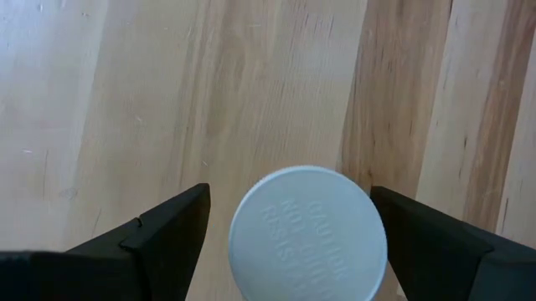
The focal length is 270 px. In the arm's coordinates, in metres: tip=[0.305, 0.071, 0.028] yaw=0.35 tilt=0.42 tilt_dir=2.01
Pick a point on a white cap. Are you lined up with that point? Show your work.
White cap: at (307, 243)
Going straight down, the gripper lands at: (294, 200)
Error right in the picture ≈ 0.002 m
Error up in the picture ≈ -0.008 m
Picture right, in the arm's axes = (cos(yaw), sin(yaw)) = (cos(0.35), sin(0.35)) = (0.939, 0.343)
Picture up, in the arm's axes = (-sin(yaw), cos(yaw)) = (-0.343, 0.939)
Move = error right × picture right + error up × picture up = 0.002 × (0.939, 0.343) + (-0.008) × (-0.343, 0.939) = (0.005, -0.007) m
New position = tip + move = (0.305, 0.071) + (0.005, -0.007) = (0.310, 0.064) m
Distance to move = √(0.005² + (-0.007)²) = 0.009 m
Lined up (within 0.02 m)? 0.009 < 0.02, so yes
